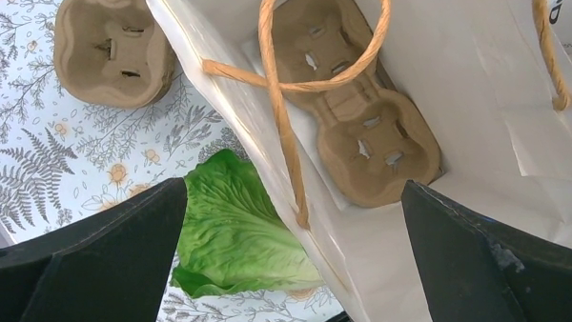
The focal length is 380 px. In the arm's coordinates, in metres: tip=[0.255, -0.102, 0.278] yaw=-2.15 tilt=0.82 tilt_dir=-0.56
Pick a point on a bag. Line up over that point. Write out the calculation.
Bag: at (526, 164)
Spot straight below the gripper: (294, 188)
Error right in the picture ≈ 0.116 m
Error up in the picture ≈ 0.007 m
Picture right, in the arm's axes = (cos(yaw), sin(yaw)) = (cos(-2.15), sin(-2.15)) = (-0.547, -0.837)
Picture up, in the arm's axes = (-sin(yaw), cos(yaw)) = (0.837, -0.547)
Move = error right * picture right + error up * picture up = 0.116 * (-0.547, -0.837) + 0.007 * (0.837, -0.547) = (-0.058, -0.101) m
Target = tip + move = (0.255, -0.102) + (-0.058, -0.101) = (0.197, -0.203) m
Length of the move = sqrt((-0.058)^2 + (-0.101)^2) = 0.116 m
Already lined up (within 0.02 m)? 0.116 >= 0.02, so no
